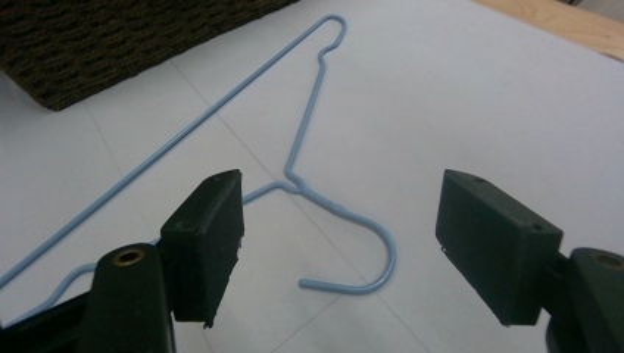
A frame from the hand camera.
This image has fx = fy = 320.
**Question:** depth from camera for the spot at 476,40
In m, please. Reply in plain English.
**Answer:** About 0.310 m from the camera.

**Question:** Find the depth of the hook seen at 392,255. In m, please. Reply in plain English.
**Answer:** It's about 0.195 m away.

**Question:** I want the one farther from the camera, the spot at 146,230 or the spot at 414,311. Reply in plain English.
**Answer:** The more distant is the spot at 146,230.

